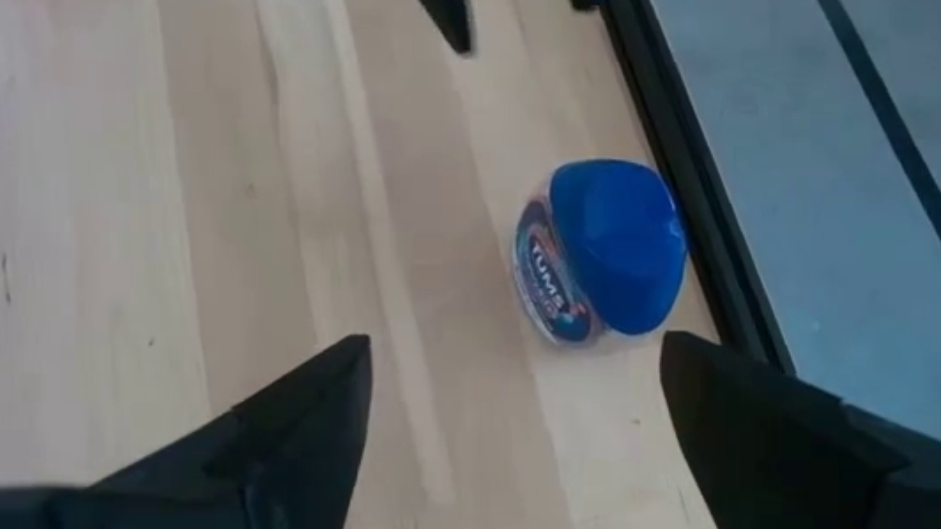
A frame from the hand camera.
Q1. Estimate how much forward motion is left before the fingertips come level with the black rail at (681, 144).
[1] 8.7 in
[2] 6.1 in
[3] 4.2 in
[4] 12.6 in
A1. [1]

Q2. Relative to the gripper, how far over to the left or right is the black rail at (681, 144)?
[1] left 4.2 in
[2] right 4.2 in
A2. [2]

